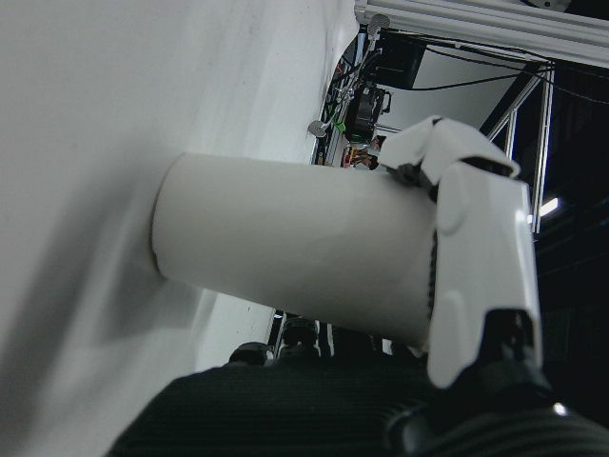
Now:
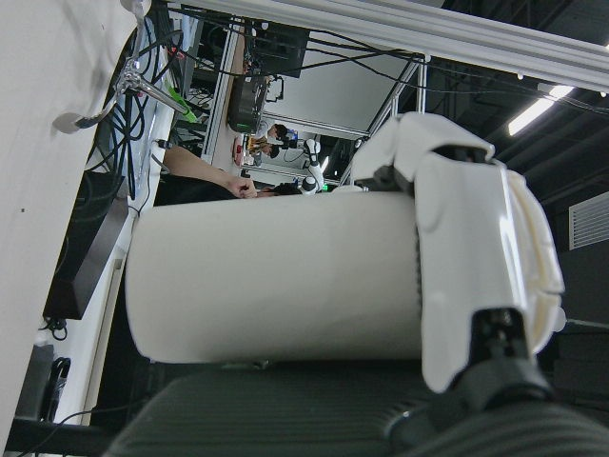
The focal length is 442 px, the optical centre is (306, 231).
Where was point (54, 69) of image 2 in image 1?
[315, 85]
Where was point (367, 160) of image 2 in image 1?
moved
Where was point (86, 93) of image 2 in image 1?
[319, 104]
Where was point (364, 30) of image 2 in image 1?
[554, 46]
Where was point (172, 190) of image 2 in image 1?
hidden
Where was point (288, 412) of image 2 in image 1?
on the gripper
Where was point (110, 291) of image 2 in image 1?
hidden
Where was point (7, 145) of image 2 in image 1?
[294, 144]
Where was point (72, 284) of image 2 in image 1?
hidden
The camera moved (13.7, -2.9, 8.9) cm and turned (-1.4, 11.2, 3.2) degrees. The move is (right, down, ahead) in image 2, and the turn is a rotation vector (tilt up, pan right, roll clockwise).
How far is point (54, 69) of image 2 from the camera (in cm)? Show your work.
Match in image 1: (315, 85)
Lens distortion: small
Without the rotation = (315, 85) rotated by (1.4, -11.2, -3.2) degrees = (219, 72)
Parallax in x = 219 − 54 = 165 px
Pixels from centre = 219 − 306 = -87 px
Depth = (focal length × move right − pixels from centre × move ahead) ÷ parallax = (442 × 13.7 − (-87) × 8.9) ÷ 165 = (6055.4 − (-774.3)) ÷ 165 = 6829.7 ÷ 165 = 41.4 cm
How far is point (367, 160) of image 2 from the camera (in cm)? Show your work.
Match in image 1: it moved, so can't triangulate
Depth by eye ≈ 13.0 cm
